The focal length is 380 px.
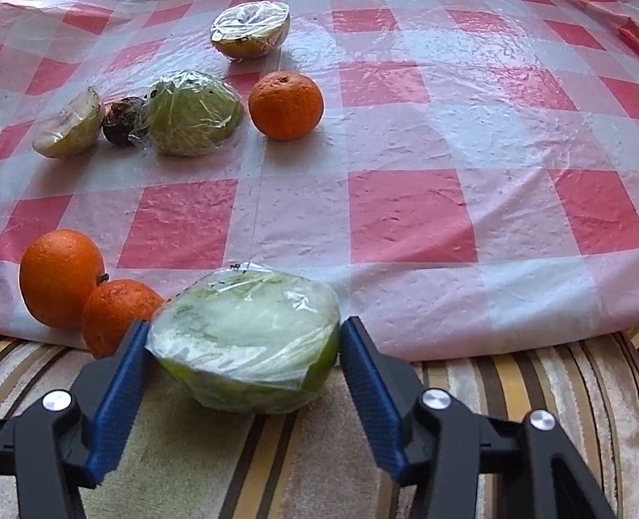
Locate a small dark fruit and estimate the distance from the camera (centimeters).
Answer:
(122,121), 21.0 centimeters

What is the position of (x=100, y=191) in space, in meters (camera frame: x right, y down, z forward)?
(-0.132, -0.040, 0.202)

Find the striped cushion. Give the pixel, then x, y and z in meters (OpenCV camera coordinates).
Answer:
(250, 493), at (-0.017, 0.070, 0.097)

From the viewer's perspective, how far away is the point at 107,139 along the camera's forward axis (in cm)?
21.8

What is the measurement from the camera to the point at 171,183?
0.652ft

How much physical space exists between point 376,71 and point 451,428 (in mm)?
233

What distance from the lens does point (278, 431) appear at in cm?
11.5

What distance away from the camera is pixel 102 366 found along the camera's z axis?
8.5 cm

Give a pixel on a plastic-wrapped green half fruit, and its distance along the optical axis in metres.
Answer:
(246, 338), 0.107 metres

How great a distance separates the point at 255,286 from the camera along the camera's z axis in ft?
0.41

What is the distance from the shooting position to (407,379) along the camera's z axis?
3.57 inches

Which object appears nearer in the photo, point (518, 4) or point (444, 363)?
point (444, 363)

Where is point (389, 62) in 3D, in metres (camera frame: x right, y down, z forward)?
(0.055, -0.138, 0.245)

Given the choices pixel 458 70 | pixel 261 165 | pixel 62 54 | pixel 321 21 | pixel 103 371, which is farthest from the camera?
pixel 62 54

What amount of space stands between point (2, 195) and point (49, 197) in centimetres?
6.2

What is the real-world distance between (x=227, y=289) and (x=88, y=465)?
0.245ft

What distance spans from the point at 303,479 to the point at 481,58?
28.8 centimetres

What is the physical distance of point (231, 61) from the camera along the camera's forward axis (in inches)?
10.57

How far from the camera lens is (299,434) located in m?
0.11

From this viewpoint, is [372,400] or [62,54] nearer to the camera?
[372,400]
